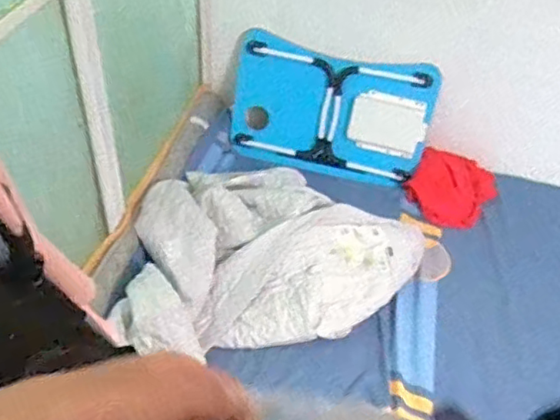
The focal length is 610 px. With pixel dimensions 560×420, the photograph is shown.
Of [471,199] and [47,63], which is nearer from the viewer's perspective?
[47,63]

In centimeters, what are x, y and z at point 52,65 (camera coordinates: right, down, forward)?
(-40.4, -25.6, 110.9)

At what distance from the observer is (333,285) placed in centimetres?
146.4

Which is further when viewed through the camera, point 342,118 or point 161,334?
point 342,118

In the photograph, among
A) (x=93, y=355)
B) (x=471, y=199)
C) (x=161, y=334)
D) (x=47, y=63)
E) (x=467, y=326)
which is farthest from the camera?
(x=471, y=199)

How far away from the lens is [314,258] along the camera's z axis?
4.933 ft

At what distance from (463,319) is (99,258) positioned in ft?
3.047

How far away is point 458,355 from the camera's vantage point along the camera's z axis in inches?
59.23

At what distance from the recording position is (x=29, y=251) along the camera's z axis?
0.694 meters

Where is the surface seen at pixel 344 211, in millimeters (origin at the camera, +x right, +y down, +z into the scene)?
(168, 5, 1590)

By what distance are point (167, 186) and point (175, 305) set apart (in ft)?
1.081

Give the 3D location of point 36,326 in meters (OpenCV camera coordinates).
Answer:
(-0.275, 0.132, 0.692)

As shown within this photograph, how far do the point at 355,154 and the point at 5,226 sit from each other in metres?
1.371

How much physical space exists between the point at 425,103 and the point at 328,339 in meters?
0.787

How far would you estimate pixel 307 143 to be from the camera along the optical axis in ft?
6.365

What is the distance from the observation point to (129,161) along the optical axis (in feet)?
5.309

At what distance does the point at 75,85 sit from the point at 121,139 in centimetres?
44.0

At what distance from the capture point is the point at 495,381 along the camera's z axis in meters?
1.471

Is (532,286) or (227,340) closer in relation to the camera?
(227,340)

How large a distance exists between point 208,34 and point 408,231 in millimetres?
831

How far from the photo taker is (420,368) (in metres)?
1.455

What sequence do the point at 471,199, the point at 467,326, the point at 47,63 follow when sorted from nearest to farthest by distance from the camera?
the point at 47,63 → the point at 467,326 → the point at 471,199

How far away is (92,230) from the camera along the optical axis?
1317mm
